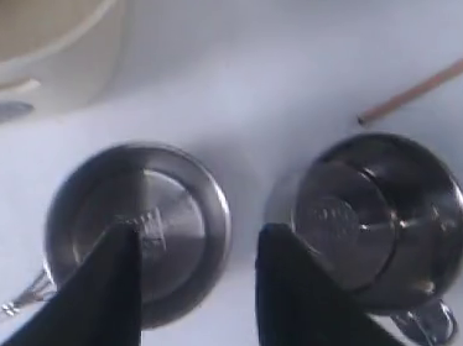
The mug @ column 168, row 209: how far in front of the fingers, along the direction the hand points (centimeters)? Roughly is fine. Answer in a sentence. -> The approach-axis offset between the TCP and the mug @ column 168, row 209 is 21 centimeters.
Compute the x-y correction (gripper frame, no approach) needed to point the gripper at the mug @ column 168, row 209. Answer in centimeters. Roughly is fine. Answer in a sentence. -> To center the mug @ column 168, row 209 on the tool axis, the gripper moves 1 centimeter left and 11 centimeters down.
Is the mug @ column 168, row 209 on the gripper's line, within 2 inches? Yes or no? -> no
